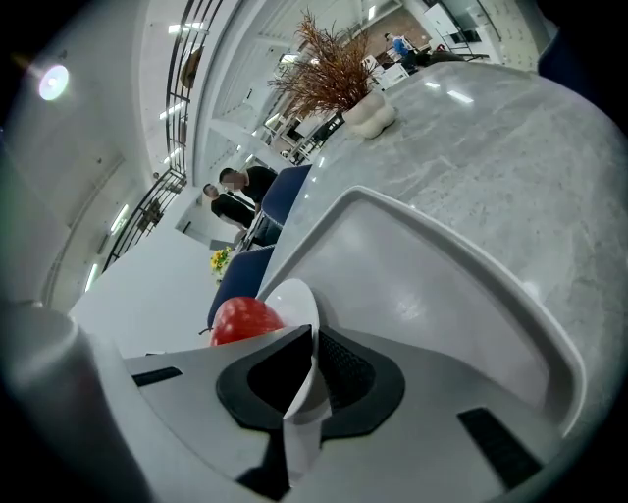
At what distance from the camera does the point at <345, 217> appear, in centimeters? Around 18.9 centimeters
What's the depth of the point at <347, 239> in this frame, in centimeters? Around 16.9 centimeters
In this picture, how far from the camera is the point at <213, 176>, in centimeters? Around 382.3 centimeters
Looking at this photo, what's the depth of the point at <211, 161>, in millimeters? Around 3146 millimeters
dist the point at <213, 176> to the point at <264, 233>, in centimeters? Around 440.8 centimeters
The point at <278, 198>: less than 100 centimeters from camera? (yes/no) Yes
